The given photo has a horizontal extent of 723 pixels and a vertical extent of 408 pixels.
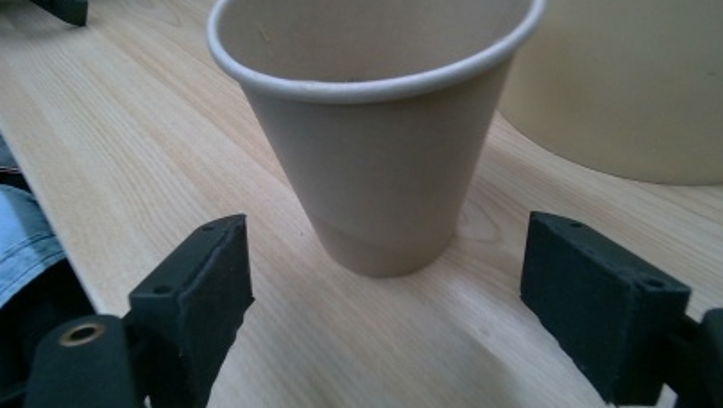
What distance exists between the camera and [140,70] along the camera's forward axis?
238mm

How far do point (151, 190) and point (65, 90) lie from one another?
121mm

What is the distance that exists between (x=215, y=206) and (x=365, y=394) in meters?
0.096

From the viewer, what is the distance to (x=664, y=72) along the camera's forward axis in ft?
0.407

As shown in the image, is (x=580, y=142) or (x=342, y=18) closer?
(x=342, y=18)

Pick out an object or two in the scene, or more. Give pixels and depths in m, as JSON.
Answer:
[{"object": "paper cup", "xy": [382, 145], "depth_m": 0.078}]

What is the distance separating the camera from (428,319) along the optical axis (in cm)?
12.4

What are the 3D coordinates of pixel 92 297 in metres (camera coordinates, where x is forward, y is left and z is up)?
(0.138, 0.098, -0.034)

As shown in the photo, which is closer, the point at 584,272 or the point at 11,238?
the point at 584,272

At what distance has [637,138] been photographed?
142 millimetres

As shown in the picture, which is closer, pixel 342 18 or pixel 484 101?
pixel 484 101

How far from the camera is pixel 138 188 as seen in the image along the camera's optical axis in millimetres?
171

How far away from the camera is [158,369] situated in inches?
2.52

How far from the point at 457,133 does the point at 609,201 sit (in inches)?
3.92

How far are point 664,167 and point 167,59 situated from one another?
26.6cm

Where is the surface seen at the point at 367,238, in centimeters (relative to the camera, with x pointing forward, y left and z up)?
(11.4, -0.2, -1.0)

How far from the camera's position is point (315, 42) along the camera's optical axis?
0.120 m

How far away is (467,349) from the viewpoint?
0.117m
